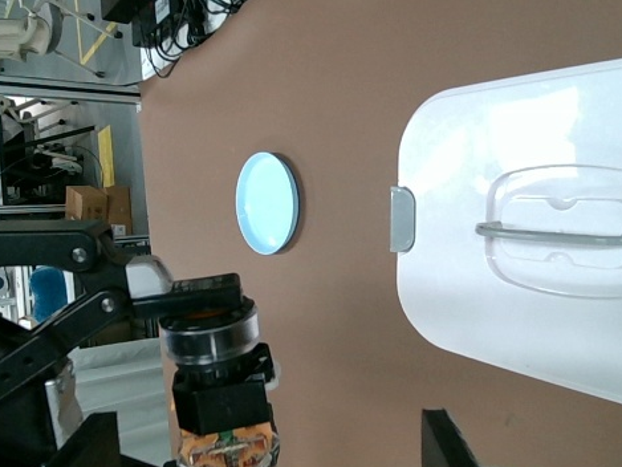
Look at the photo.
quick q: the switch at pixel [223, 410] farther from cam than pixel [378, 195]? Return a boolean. false
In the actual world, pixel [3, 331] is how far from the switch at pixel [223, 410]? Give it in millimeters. about 80 millimeters
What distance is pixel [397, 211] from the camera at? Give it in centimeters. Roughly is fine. about 51 centimeters
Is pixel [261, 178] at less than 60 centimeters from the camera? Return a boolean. false
